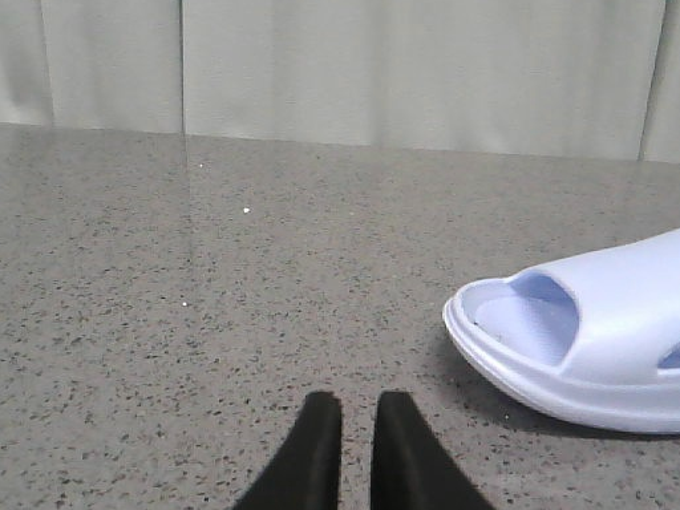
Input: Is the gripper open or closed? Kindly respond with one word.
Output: Open
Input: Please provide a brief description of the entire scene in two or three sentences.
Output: A white slipper rests on a speckled grey-brown surface and is partly cut off by the right edge of the view. Two dark gripper fingers extend into the view from the bottom, and a pale, vertically folded backdrop stands behind the surface.
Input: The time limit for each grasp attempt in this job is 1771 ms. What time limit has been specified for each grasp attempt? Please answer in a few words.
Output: 1771 ms per attempt
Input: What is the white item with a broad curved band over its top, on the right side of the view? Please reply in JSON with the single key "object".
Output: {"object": "slipper"}
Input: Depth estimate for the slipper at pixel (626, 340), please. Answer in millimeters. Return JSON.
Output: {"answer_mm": 245}
